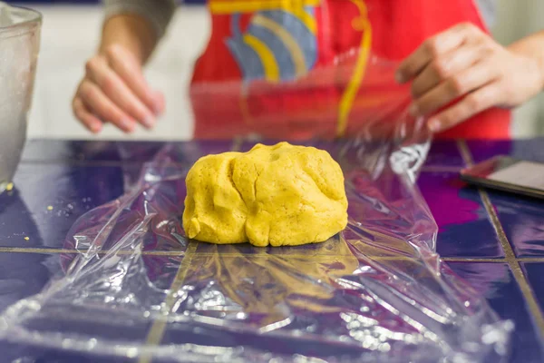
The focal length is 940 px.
hey which is further back, the spot at (x=306, y=117) or the spot at (x=465, y=296)
spot at (x=306, y=117)
please estimate depth for the kneaded dough seen at (x=265, y=197)
(in mm) Roughly is fine. Number only.
754
What's the distance between the kneaded dough seen at (x=265, y=197) and the spot at (x=465, y=296), in mm? Roughly is fine. Number only.
178
